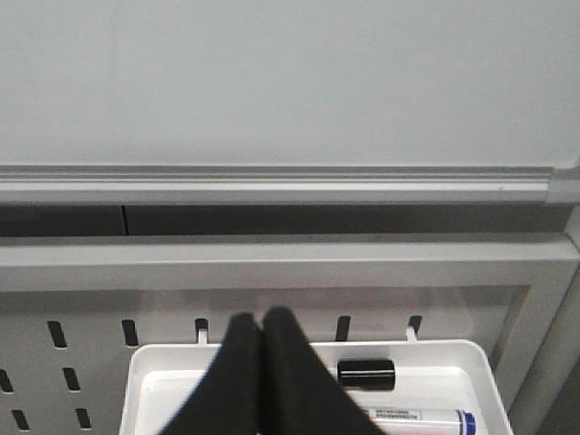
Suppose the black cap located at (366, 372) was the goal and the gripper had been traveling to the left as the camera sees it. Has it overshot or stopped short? Overshot.
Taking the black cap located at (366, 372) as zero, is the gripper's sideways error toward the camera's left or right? Left.
